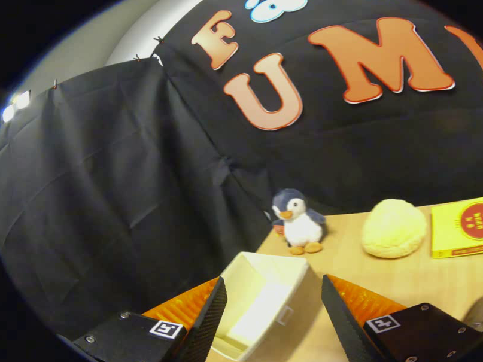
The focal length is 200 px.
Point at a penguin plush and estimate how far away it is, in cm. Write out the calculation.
Position in the image: (304, 220)
Endpoints: (283, 227), (318, 213)
Apparent size = sqrt((318 - 283)**2 + (227 - 213)**2) = 38 px
Actual size ~ 11.7 cm
Distance = focal length * actual size / apparent size = 200 * 11.7 / 38 = 61.6 cm
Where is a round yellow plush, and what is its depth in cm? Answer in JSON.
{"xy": [394, 225], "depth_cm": 38.4}
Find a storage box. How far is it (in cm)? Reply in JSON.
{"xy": [261, 276], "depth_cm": 50.6}
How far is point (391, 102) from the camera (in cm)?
41.3
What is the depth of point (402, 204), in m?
0.430
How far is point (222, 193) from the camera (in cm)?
94.8
